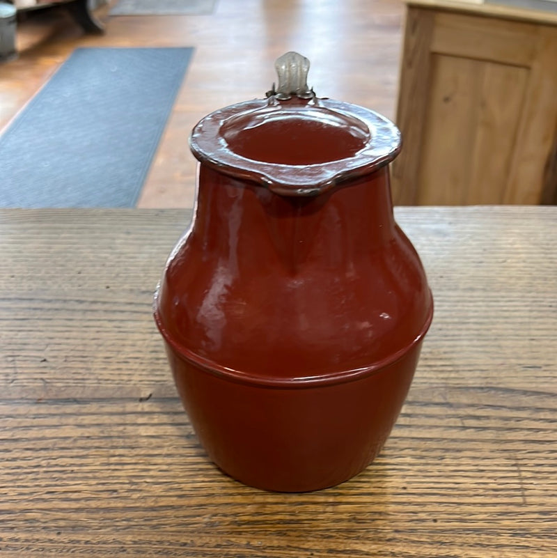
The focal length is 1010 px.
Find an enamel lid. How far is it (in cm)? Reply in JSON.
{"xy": [294, 136], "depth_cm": 49.2}
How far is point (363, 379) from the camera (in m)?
0.498
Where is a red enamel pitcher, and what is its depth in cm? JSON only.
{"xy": [294, 290], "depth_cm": 48.6}
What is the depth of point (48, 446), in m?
0.586
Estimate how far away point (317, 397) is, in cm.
49.6
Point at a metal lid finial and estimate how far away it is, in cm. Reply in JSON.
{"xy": [292, 77], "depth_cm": 52.5}
